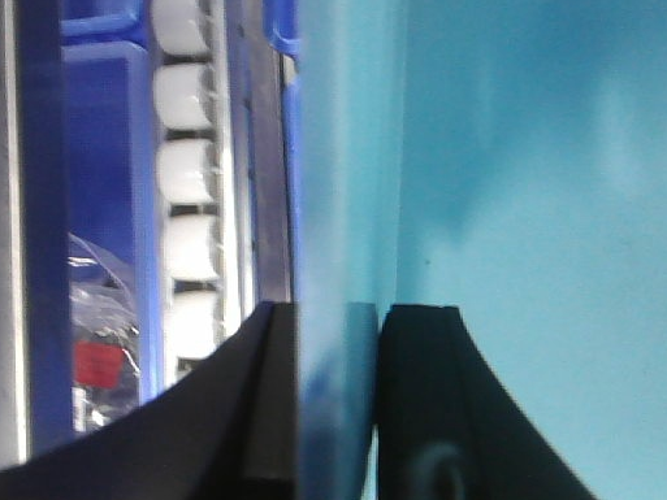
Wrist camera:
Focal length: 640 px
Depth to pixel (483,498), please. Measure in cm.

6.9 centimetres

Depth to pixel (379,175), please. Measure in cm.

15.8 centimetres

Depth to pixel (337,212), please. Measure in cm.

11.3 centimetres

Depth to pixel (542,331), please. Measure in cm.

19.3 centimetres

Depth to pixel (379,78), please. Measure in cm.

15.8 centimetres

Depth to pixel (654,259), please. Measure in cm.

18.1 centimetres

